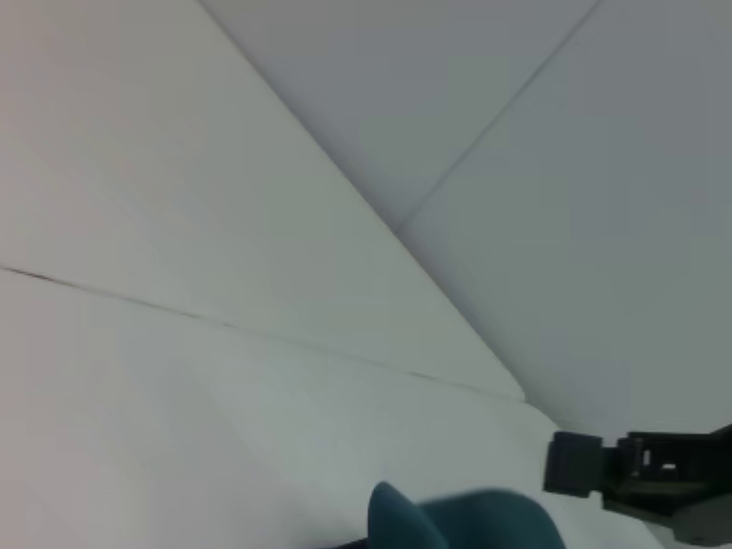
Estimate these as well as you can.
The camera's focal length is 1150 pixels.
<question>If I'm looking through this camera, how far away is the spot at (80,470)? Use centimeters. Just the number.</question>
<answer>35.6</answer>
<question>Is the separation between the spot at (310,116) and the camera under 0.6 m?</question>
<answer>Nope</answer>
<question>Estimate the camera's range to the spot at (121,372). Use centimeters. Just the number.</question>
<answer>42.3</answer>
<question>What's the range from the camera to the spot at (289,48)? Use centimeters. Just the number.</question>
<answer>101.9</answer>
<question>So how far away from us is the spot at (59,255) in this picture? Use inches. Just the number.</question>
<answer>18.3</answer>
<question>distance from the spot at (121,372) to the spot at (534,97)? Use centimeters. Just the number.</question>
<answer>54.1</answer>
